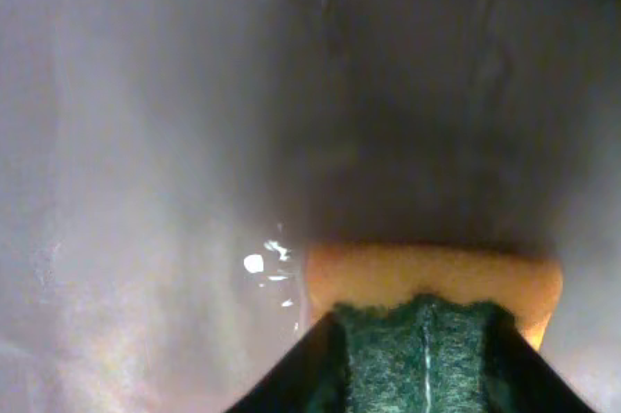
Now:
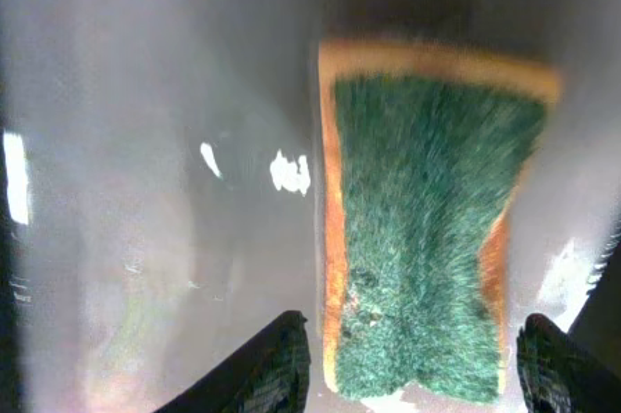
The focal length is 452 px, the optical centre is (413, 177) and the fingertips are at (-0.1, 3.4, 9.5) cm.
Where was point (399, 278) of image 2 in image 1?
out of view
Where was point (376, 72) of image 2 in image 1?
[360, 307]
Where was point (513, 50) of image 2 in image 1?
[508, 248]
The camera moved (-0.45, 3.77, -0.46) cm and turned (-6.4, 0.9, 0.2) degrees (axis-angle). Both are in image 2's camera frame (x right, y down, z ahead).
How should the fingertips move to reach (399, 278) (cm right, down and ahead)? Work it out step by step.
In image 1: out of view, so can't triangulate
Depth ≈ 11.4 cm
Right of the camera = (x - centre x) * depth / focal length = (399 - 413) * 11.4 / 452 = -0.4 cm
Down from the camera = (y - centre y) * depth / focal length = (278 - 177) * 11.4 / 452 = 2.5 cm
From the fingertips = (right, down, depth) - fingertips = (-0.4, 2.5, 11.4) - (-0.1, 3.4, 9.5) = (-0.3, -0.9, 1.9) cm
Between the fingers? no
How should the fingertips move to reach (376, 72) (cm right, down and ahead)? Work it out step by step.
In image 1: (360, 307)
Lens distortion: small
With the camera's turn undone = (360, 307) rotated by (6.4, -0.9, -0.2) degrees = (355, 254)
Parallax in y = 254 - 72 = 182 px
Pixels from centre = 254 - 177 = 77 px
Depth = (focal length * move down - pixels from centre * move ahead) / parallax = (452 * 3.77 - 77 * (-0.46)) / 182 = (1704.04 - (-35.42)) / 182 = 1739.46 / 182 = 9.6 cm
Right of the camera = (x - centre x) * depth / focal length = (376 - 413) * 9.6 / 452 = -0.8 cm
Down from the camera = (y - centre y) * depth / focal length = (72 - 177) * 9.6 / 452 = -2.2 cm
From the fingertips = (right, down, depth) - fingertips = (-0.8, -2.2, 9.6) - (-0.1, 3.4, 9.5) = (-0.7, -5.6, 0.1) cm
Between the fingers? no
